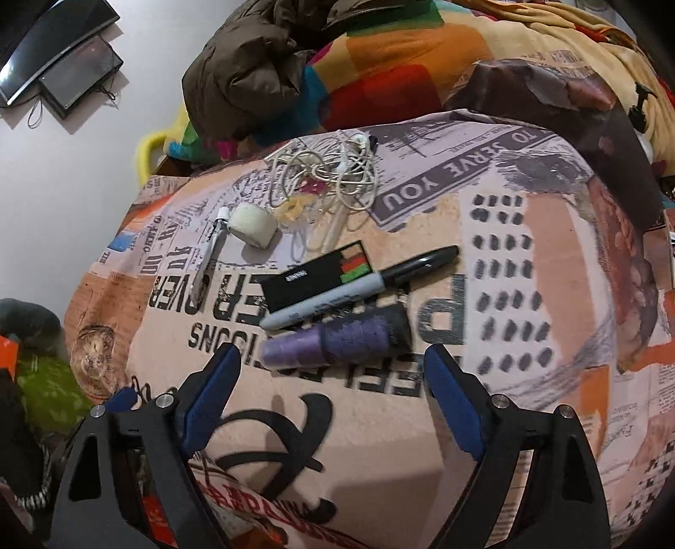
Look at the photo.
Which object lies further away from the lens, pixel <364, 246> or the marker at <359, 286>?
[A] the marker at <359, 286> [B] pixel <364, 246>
B
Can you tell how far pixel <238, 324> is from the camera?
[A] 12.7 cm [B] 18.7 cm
B
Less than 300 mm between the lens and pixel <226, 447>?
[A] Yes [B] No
A
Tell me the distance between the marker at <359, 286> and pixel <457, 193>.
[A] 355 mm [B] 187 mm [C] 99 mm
C
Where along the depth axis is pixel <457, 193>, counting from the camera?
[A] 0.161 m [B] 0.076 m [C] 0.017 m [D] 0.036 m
A
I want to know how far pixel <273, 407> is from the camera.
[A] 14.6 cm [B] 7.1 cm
A
